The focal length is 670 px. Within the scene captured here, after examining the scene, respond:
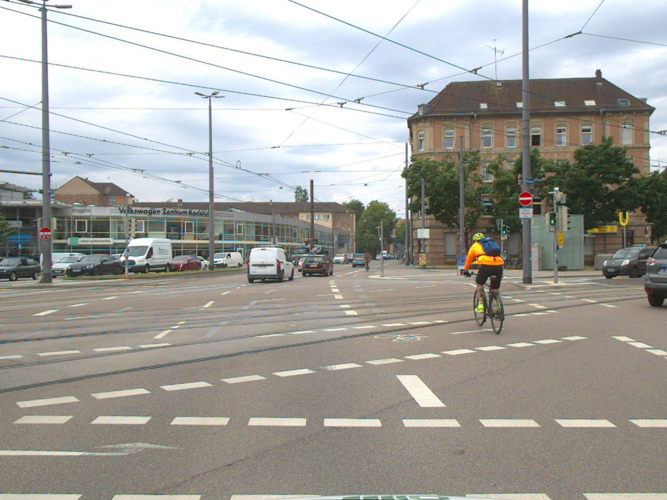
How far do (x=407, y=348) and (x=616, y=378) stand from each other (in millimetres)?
2994

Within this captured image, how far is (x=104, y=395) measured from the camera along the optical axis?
22.6ft

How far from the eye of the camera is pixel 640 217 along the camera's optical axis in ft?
227

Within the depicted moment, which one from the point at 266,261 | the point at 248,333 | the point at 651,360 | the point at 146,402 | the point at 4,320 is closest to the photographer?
the point at 146,402

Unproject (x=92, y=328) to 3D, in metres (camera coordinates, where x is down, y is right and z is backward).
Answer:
(1.42, -4.60, -13.06)

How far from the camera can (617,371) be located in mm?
8331

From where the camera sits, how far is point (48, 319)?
15.3 metres

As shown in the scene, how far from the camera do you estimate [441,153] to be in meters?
71.8

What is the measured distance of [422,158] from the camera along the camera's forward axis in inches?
2529

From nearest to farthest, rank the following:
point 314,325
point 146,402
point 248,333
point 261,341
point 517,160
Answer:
point 146,402 < point 261,341 < point 248,333 < point 314,325 < point 517,160

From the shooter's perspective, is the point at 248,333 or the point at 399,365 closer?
the point at 399,365

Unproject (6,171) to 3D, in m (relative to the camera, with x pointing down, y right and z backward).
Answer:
(-3.80, -16.61, -34.84)

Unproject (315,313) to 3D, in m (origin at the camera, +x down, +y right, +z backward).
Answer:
(1.39, -0.41, -15.50)

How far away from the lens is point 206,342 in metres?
10.6

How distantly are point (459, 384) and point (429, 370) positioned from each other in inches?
28.9

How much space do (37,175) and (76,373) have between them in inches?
1177

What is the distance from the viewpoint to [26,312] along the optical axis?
17.1 metres

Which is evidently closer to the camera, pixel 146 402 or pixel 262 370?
pixel 146 402

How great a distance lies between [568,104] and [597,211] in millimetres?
13175

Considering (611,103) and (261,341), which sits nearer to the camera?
(261,341)

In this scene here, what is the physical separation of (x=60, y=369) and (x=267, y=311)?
26.9 ft

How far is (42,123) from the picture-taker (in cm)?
3474

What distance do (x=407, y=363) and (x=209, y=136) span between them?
167 feet
